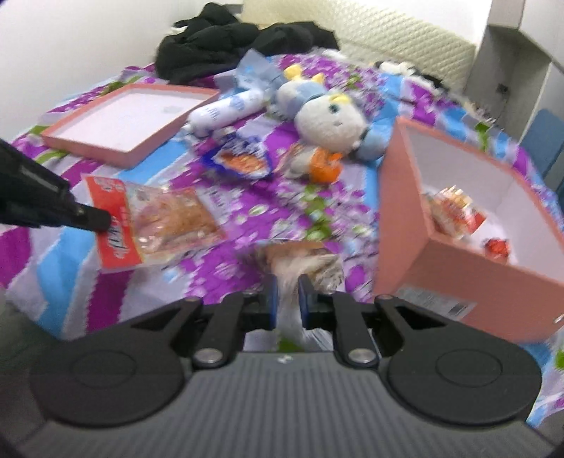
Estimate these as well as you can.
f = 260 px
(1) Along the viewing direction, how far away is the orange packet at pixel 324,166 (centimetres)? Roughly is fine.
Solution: Roughly 39 cm
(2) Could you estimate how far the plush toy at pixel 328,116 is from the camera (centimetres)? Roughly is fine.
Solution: Roughly 44 cm
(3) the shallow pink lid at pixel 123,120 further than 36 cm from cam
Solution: Yes
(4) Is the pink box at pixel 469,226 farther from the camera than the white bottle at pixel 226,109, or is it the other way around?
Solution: The white bottle
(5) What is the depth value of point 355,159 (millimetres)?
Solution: Roughly 479 mm
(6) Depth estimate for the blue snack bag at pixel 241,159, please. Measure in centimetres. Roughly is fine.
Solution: Roughly 40 cm
